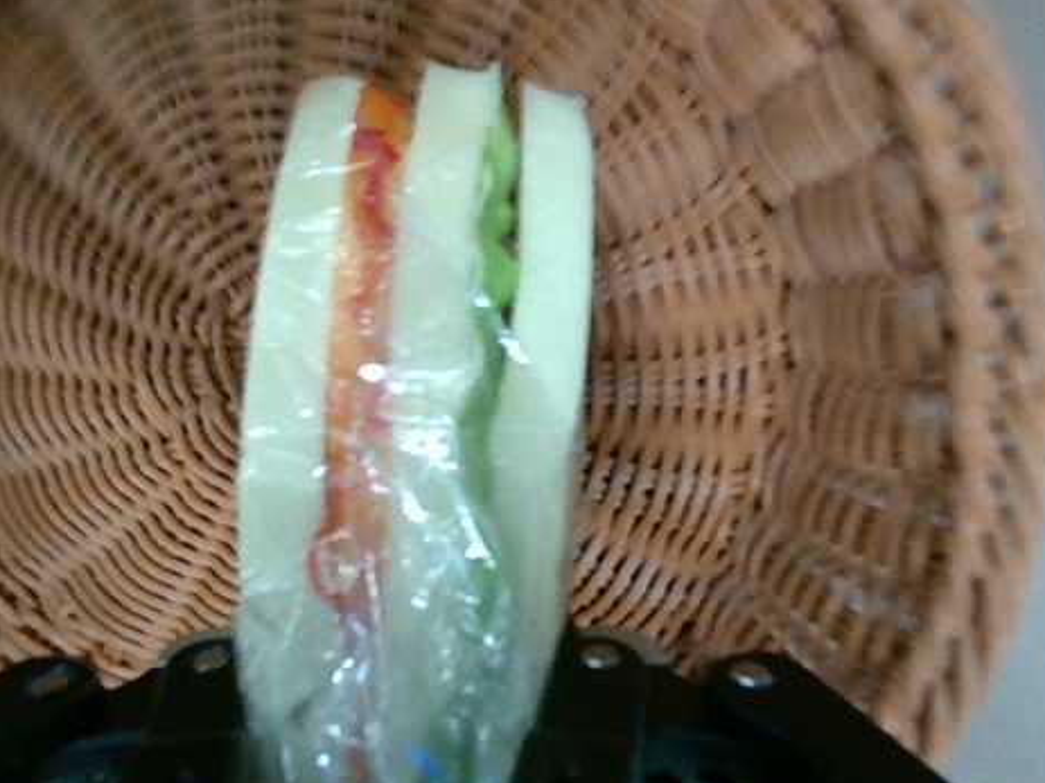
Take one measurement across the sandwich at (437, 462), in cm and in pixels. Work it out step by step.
Actual size ≈ 5.0 cm
Endpoints: (241, 447), (575, 473)
Apparent size = sqrt((575 - 241)^2 + (473 - 447)^2) = 335 px
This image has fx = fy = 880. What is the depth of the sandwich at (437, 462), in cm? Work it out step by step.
Distance from the camera = focal length * actual size / apparent size = 880 * 5.0 / 335 = 13.1 cm
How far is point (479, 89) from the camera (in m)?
0.148
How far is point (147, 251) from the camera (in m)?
0.208
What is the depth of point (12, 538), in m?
0.233
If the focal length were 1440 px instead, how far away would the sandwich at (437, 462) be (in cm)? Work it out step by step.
Distance from the camera = focal length * actual size / apparent size = 1440 * 5.0 / 335 = 21.5 cm
